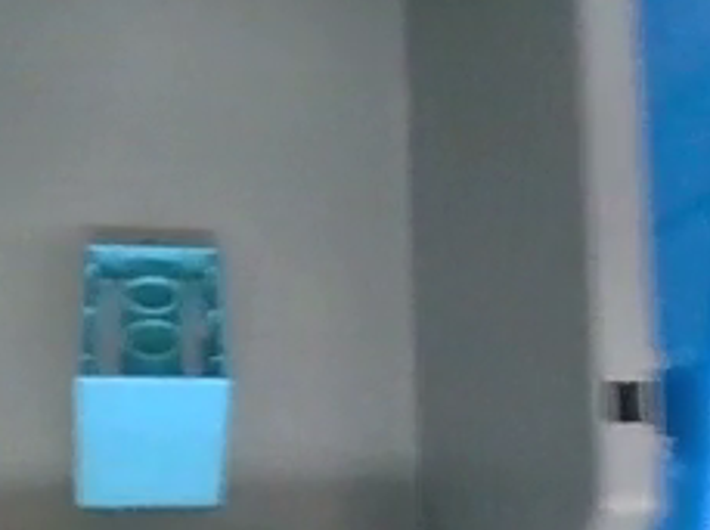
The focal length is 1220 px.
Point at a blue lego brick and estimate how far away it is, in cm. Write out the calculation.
Position in the image: (156, 392)
Edges: (153, 243), (153, 506)
Span in pixels = 506 - 243 = 263 px
Physical span ≈ 6.1 cm
Distance = focal length * physical span / span in pixels = 1220 * 6.1 / 263 = 28.3 cm
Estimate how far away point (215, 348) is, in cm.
26.8
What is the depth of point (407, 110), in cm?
31.0
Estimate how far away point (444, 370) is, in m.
0.284
